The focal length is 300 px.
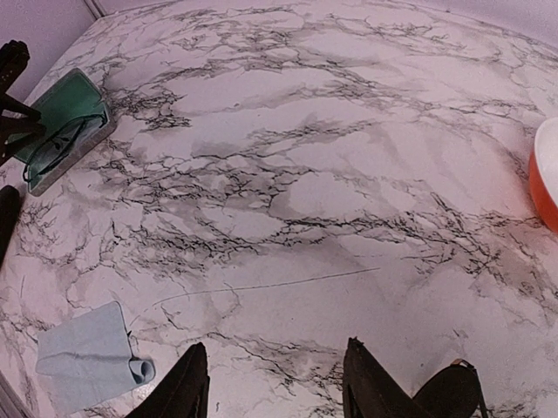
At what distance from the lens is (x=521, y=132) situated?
0.23 meters

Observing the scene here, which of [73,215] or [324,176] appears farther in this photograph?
[73,215]

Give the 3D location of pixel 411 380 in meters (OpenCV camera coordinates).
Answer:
(0.098, 0.121, 0.171)

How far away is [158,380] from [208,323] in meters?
0.07

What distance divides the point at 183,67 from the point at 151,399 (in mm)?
409

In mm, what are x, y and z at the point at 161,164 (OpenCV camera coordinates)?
(-117, -45, 303)

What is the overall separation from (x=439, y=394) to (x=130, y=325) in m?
0.25

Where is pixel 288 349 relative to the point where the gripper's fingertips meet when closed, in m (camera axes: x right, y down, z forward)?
(0.011, 0.051, 0.107)

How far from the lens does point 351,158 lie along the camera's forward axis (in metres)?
0.26

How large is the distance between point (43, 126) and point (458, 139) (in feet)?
1.49

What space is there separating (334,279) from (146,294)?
6.27 inches

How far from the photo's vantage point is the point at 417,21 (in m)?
0.34

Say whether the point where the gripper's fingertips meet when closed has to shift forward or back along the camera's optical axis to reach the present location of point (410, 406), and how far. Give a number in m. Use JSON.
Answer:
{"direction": "back", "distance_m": 0.039}

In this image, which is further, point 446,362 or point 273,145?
point 273,145

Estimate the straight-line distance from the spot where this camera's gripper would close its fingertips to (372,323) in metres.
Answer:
0.13

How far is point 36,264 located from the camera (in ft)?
0.94

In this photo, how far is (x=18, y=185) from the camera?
0.36 m

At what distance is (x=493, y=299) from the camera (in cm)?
18.0

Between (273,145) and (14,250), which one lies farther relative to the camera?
(14,250)

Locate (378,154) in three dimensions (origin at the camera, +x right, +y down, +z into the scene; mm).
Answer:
(95, -46, 254)

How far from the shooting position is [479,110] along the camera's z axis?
0.25m

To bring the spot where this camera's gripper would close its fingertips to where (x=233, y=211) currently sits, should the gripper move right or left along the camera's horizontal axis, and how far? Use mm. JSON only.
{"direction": "left", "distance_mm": 35}

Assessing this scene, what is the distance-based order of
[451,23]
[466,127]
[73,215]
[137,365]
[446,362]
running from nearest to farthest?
[446,362] < [137,365] < [466,127] < [73,215] < [451,23]

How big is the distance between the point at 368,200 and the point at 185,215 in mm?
161

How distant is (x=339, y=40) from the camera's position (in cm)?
33.8

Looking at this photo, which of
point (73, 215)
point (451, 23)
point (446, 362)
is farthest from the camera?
point (451, 23)

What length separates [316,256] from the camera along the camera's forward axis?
0.23 meters
